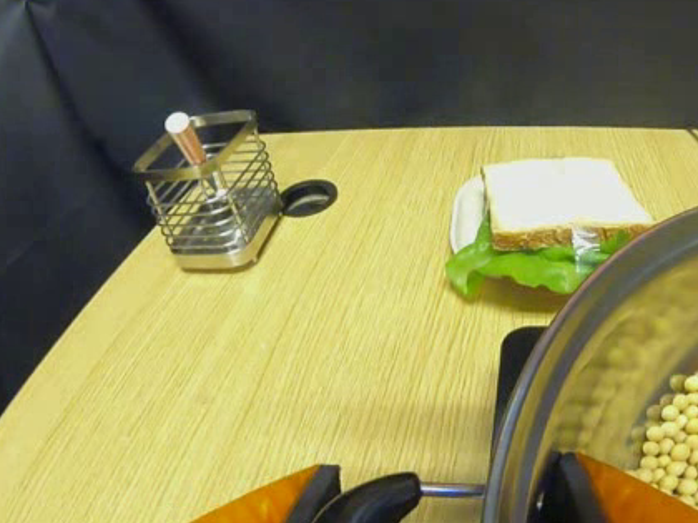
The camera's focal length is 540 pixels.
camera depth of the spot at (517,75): 54.7 cm
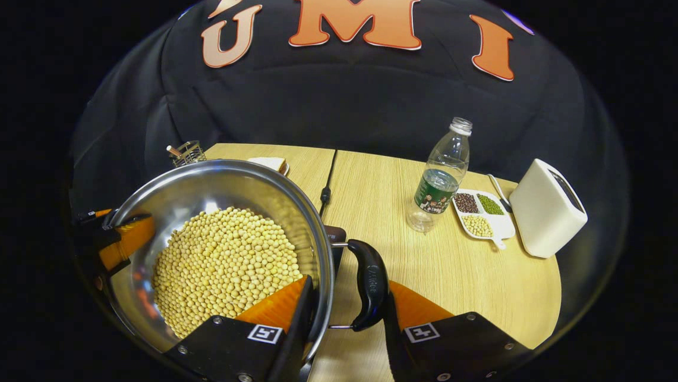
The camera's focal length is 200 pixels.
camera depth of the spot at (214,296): 13.6 cm
